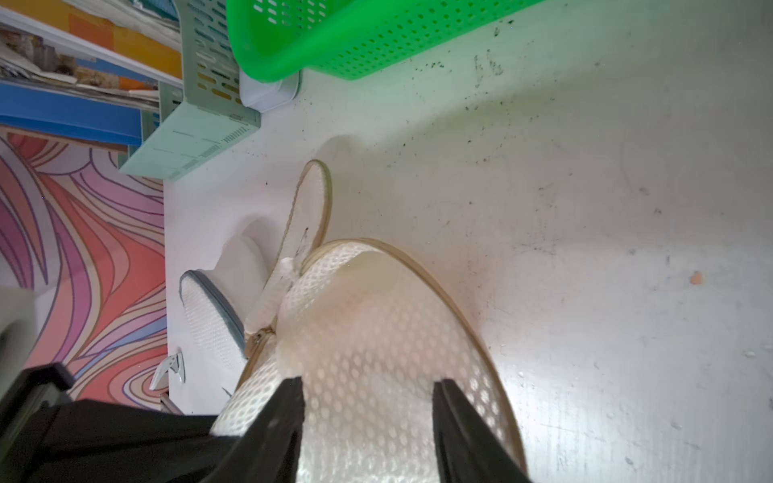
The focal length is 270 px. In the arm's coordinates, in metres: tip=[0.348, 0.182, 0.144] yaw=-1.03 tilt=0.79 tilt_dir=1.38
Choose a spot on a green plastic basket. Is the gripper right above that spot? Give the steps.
Green plastic basket: at (342, 37)
Spot straight below the gripper: (483, 319)
Offset right in the picture ≈ -0.050 m
Offset up in the picture ≈ 0.160 m
Picture right, in the arm's axes = (cos(yaw), sin(yaw)) = (cos(-1.03), sin(-1.03)) = (0.515, -0.857)
Picture up, in the arm's axes = (-sin(yaw), cos(yaw)) = (0.857, 0.515)
Move = offset right * picture right + offset up * picture up = -0.050 * (0.515, -0.857) + 0.160 * (0.857, 0.515) = (0.111, 0.125) m
New position = tip + move = (0.348, 0.182) + (0.111, 0.125) = (0.459, 0.307) m
Distance to move = sqrt(0.111^2 + 0.125^2) = 0.167 m
Lined up (within 0.02 m)? 0.167 >= 0.02, so no
